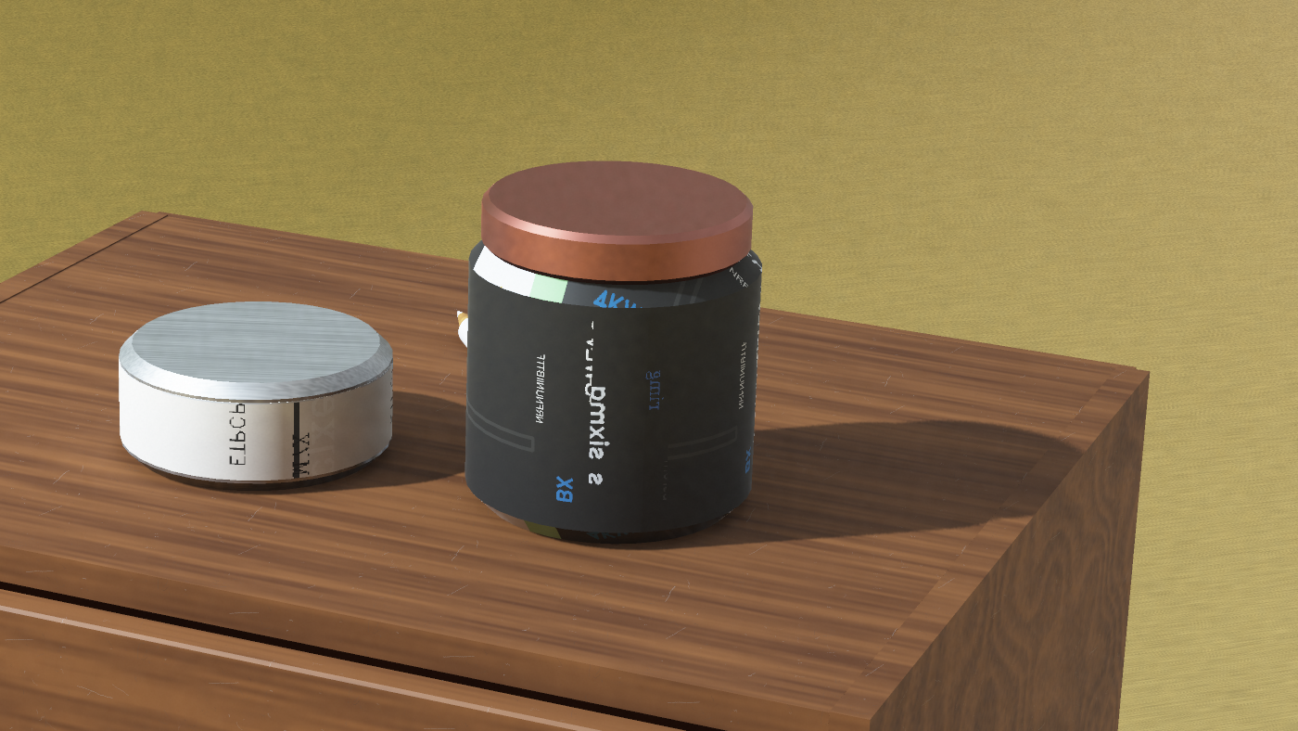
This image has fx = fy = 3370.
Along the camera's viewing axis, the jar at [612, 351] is 38.2 in out.
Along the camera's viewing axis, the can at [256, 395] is 39.8 in out.
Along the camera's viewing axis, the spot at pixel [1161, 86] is 133.6 in out.
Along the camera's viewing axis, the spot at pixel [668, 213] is 38.8 in out.
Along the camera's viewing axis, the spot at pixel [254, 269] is 48.4 in out.
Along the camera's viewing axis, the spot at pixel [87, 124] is 123.0 in out.
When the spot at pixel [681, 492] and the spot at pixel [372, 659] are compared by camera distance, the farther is the spot at pixel [372, 659].
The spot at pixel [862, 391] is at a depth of 44.4 in.
